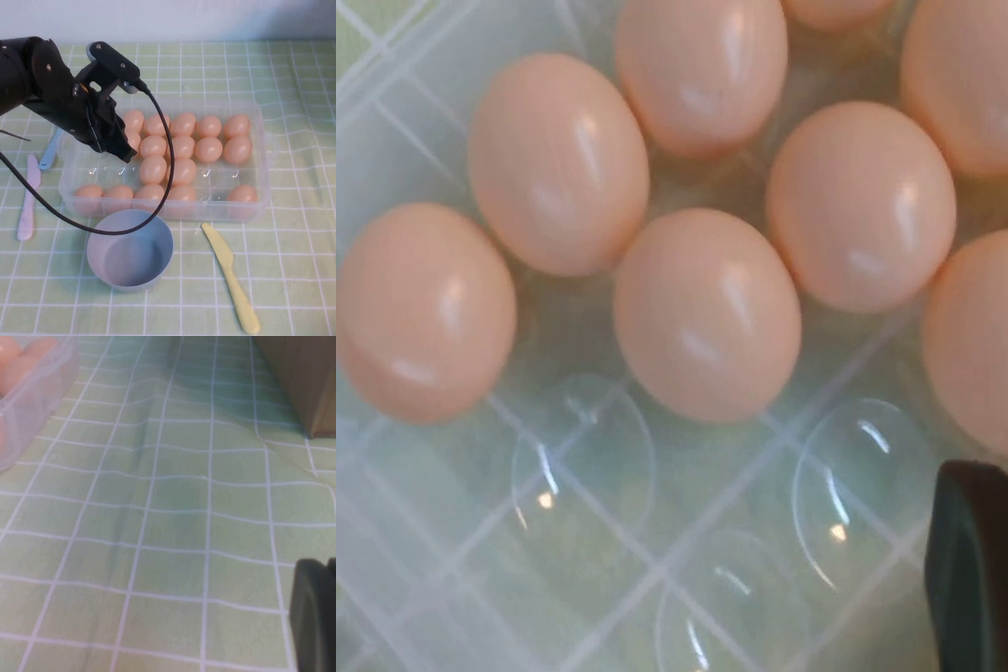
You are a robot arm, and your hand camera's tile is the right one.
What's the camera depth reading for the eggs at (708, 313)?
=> About 17.8 centimetres.
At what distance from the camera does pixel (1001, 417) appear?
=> 17.8 centimetres or so.
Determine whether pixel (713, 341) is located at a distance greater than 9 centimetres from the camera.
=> yep
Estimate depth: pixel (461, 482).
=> Pixel (461, 482) sits about 22.4 centimetres away.
